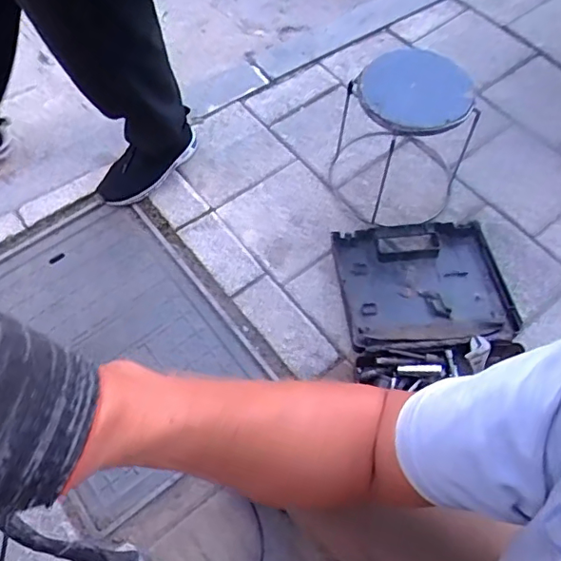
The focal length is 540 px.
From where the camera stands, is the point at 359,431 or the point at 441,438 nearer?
the point at 441,438

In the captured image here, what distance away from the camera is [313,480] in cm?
37.5

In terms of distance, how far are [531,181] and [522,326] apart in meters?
0.39

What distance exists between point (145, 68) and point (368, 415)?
2.590 ft

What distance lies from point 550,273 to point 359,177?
0.46m

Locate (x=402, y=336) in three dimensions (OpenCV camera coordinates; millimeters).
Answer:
(230, 105, 1022)

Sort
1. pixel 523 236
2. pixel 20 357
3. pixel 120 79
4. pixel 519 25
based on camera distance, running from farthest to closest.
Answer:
1. pixel 519 25
2. pixel 523 236
3. pixel 120 79
4. pixel 20 357

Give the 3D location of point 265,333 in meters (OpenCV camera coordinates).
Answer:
(-0.030, 0.106, 1.090)

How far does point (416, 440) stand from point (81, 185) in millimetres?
1084

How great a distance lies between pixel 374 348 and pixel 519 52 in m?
0.99

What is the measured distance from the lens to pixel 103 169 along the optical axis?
49.85 inches

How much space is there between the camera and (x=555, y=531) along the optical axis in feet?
0.97

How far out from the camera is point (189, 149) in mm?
1257

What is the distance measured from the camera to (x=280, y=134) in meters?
1.31

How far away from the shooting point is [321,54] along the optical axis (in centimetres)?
145.5

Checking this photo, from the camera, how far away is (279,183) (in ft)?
4.11

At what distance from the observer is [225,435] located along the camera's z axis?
0.33 meters

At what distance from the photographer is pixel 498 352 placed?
1014 millimetres

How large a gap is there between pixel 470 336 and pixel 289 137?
624 mm

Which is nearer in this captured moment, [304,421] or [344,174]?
[304,421]

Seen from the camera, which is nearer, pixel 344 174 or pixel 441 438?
pixel 441 438

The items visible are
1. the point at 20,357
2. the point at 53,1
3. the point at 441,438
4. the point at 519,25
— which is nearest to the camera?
the point at 20,357

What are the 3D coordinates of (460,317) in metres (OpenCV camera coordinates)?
(0.348, 0.071, 1.050)
